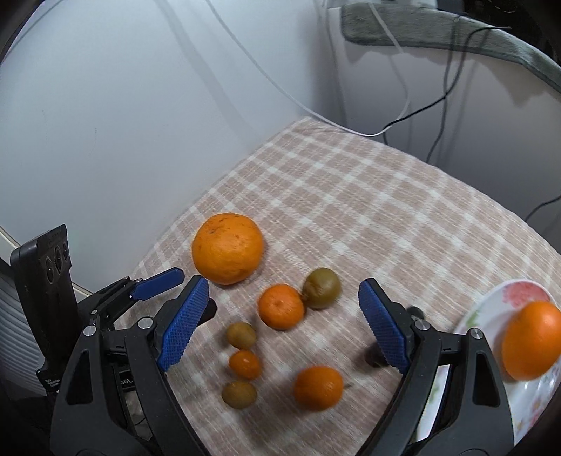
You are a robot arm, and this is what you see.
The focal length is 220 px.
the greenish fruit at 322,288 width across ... 34 mm
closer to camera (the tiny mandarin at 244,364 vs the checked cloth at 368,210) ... The tiny mandarin
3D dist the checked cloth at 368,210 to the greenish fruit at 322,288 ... 102 mm
